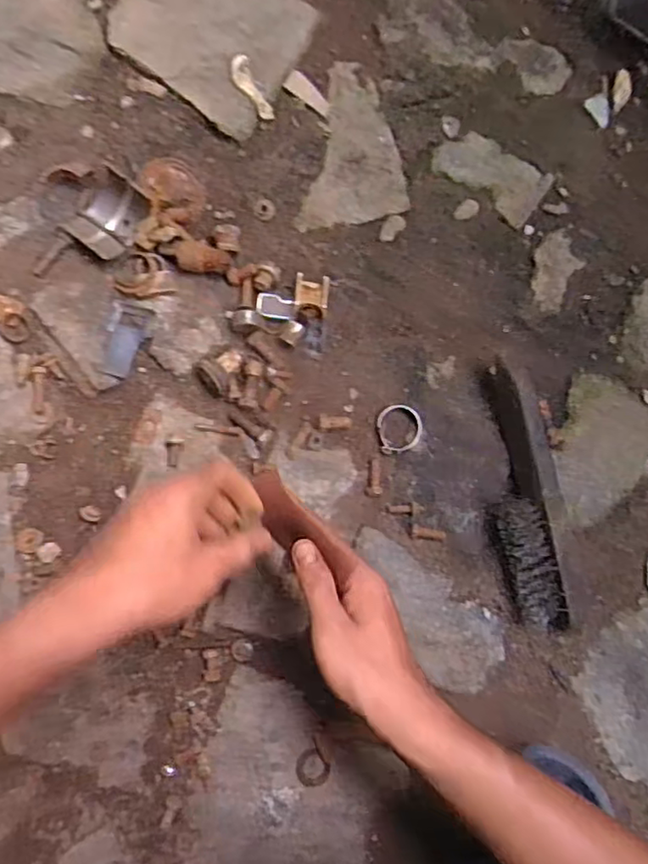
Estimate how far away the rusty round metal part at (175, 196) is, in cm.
54.0
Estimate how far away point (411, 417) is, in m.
0.538
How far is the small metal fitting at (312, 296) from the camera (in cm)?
55.1
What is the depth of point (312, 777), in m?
0.511
